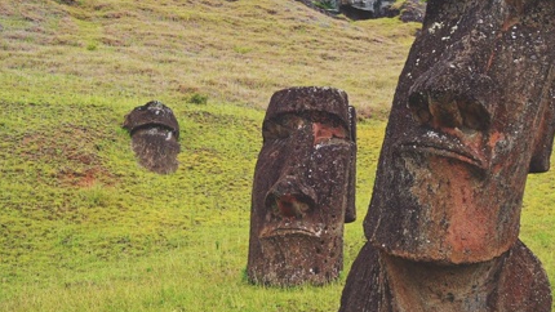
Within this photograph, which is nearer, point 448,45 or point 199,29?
point 448,45

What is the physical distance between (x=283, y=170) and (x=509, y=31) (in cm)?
543

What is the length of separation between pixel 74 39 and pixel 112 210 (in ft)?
96.0

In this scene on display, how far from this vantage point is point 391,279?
284 inches

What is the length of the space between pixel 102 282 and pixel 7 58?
2804 centimetres

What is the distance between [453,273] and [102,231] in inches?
523

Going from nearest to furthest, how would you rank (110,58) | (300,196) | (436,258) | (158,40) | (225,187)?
(436,258) → (300,196) → (225,187) → (110,58) → (158,40)

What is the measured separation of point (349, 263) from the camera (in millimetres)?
13879

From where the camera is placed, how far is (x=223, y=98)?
35.7m

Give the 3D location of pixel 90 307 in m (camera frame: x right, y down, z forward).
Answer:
(-2.51, 2.05, 10.56)

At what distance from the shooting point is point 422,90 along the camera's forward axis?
6.97 m

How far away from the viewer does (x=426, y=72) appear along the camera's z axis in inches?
283

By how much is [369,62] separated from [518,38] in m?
49.6

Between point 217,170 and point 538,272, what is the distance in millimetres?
17845

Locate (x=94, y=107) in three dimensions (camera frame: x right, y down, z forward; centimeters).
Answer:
(-668, -178, 2855)

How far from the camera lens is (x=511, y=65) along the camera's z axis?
7.15 meters

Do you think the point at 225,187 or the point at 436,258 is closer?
the point at 436,258

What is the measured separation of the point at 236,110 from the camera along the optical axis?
105ft

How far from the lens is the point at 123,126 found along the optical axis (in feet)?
87.6

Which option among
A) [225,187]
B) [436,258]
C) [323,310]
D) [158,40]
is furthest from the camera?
[158,40]

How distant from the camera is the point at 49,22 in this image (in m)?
52.6

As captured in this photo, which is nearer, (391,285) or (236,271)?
(391,285)

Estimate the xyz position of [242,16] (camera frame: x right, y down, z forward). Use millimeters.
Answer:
(-3125, -12385, 67891)
